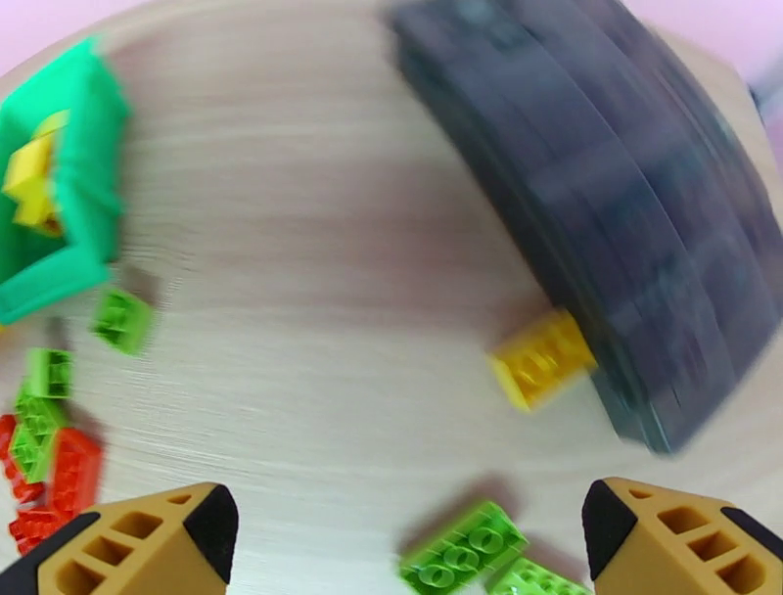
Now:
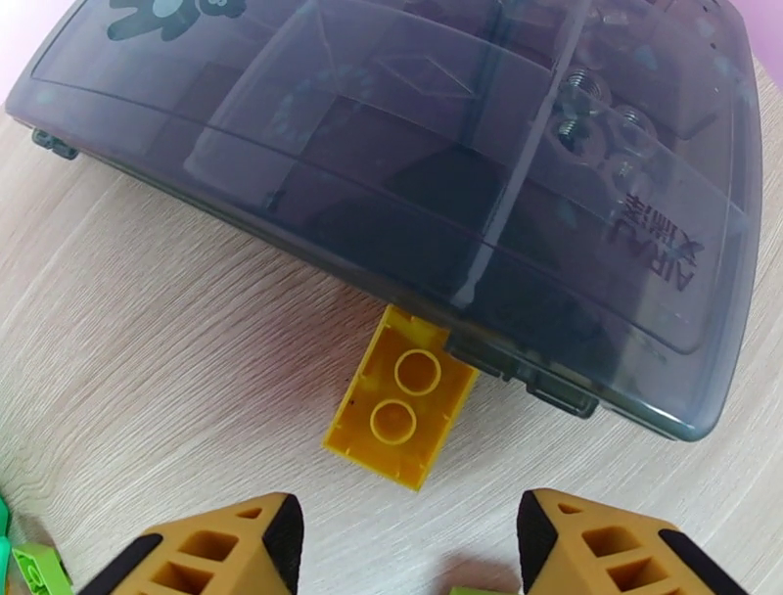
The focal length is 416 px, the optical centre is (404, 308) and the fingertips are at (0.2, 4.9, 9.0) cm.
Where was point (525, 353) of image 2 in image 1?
[626, 368]
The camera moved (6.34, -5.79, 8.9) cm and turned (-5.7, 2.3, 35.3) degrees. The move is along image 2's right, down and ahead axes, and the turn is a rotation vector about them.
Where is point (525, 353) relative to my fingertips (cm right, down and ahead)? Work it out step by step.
Match in image 1: (626, 368)
Lens distortion: too large to triangulate
Depth by eye ~ 8.2 cm
Right of the camera = (x - centre x) * depth / focal length = (525 - 404) * 8.2 / 416 = 2.4 cm
Down from the camera = (y - centre y) * depth / focal length = (353 - 308) * 8.2 / 416 = 0.9 cm
Offset = (right, down, depth) - fingertips = (2.4, 0.9, 8.2) - (0.2, 4.9, 9.0) = (2.2, -4.0, -0.8) cm
Would the fingertips close on that exact spot? no
